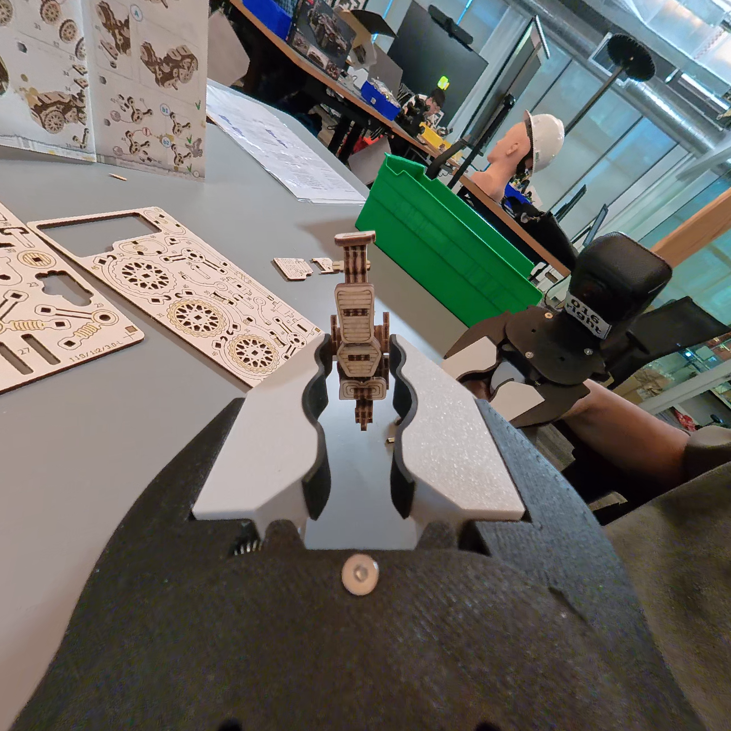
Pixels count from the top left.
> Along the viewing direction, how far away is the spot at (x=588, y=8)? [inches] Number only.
165.1
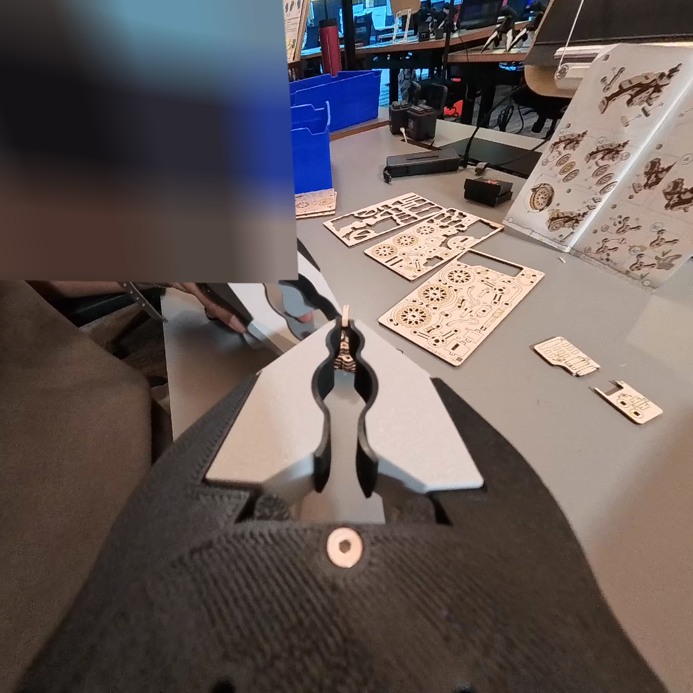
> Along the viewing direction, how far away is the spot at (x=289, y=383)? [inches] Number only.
3.6
